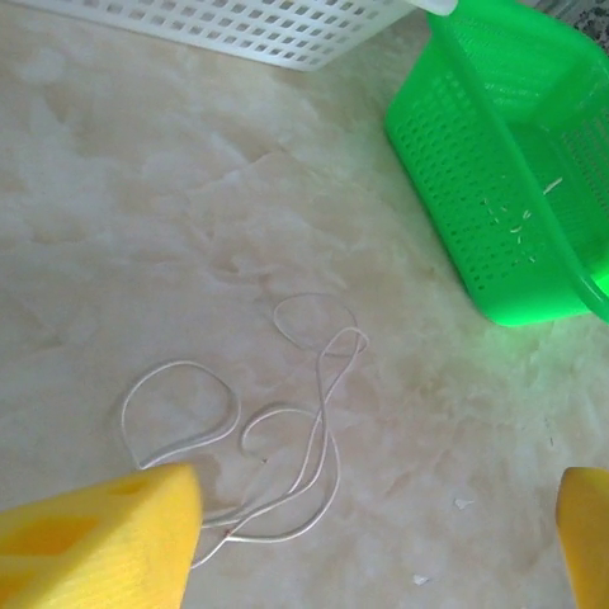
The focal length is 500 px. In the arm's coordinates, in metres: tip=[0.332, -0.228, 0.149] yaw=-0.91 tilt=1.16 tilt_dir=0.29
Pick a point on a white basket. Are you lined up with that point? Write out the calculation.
White basket: at (300, 34)
Going straight down, the gripper lands at: (146, 553)
Error right in the picture ≈ 0.004 m
Error up in the picture ≈ 0.273 m
Picture right, in the arm's axes = (cos(yaw), sin(yaw)) = (cos(-0.91), sin(-0.91)) = (0.614, -0.790)
Picture up, in the arm's axes = (-sin(yaw), cos(yaw)) = (0.790, 0.614)
Move = error right × picture right + error up × picture up = 0.004 × (0.614, -0.790) + 0.273 × (0.790, 0.614) = (0.218, 0.164) m
Target = tip + move = (0.332, -0.228) + (0.218, 0.164) = (0.550, -0.064) m
Distance to move = √(0.218² + 0.164²) = 0.273 m
Lined up (within 0.02 m)? 0.273 ≥ 0.02, so no
